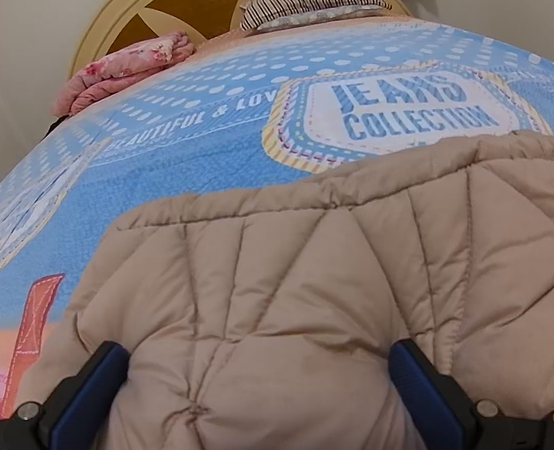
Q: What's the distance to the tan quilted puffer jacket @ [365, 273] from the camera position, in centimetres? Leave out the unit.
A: 11.0
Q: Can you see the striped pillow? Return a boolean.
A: true
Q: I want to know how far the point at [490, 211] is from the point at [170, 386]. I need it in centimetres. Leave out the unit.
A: 13.7
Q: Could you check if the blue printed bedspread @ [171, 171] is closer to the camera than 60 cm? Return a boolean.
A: true
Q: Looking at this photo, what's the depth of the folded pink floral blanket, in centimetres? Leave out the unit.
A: 92.8
